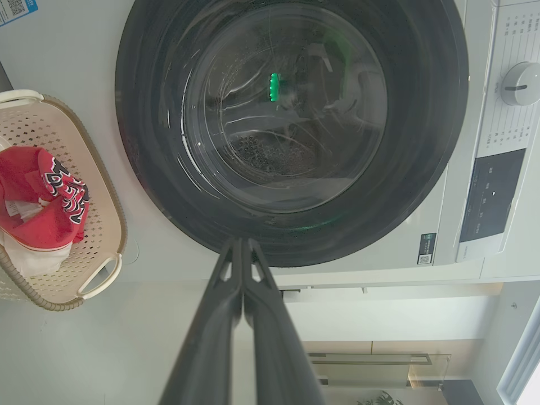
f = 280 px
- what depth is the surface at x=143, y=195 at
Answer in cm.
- 46.4 centimeters.
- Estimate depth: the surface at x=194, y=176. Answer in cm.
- 42.9 centimeters.
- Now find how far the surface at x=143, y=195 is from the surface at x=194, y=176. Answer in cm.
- 11.2 centimeters.
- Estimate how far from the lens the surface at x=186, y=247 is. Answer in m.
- 0.506 meters.
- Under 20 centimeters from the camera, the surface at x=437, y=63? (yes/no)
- No.
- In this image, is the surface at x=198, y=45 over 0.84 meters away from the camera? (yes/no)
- No.
